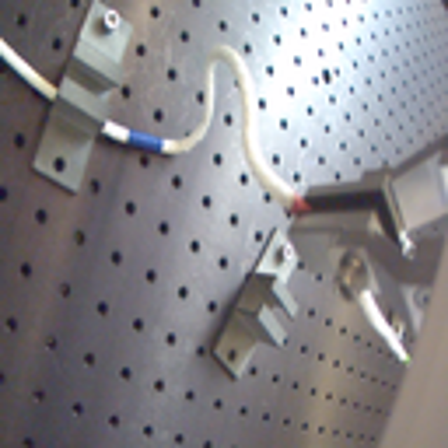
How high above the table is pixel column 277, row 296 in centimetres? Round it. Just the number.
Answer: 3
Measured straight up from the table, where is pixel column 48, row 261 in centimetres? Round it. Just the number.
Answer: 0
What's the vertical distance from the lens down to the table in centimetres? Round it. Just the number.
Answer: 22
